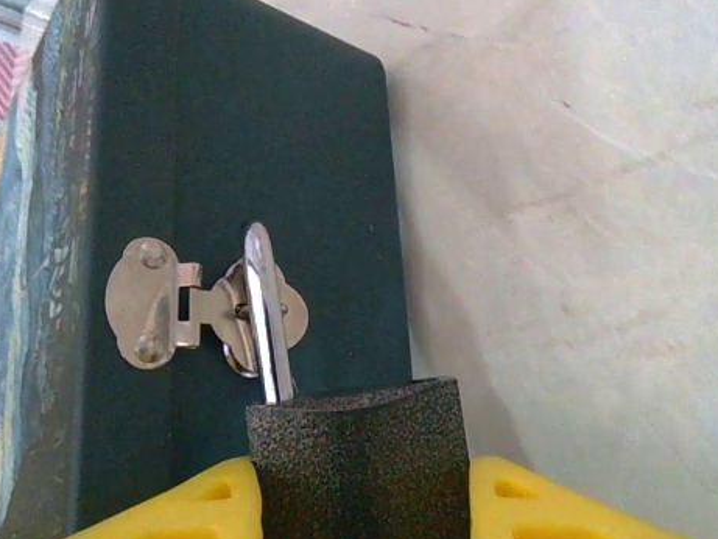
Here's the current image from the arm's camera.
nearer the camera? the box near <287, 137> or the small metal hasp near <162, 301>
The small metal hasp is nearer.
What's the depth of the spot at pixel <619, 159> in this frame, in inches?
It's roughly 4.9 in from the lens.
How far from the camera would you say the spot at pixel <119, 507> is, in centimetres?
Roughly 9.6 cm.
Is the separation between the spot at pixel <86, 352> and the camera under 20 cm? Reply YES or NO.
YES
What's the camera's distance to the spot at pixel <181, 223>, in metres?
Somewhere near 0.114 m.
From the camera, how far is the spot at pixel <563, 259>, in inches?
I'd estimate 5.1 in.
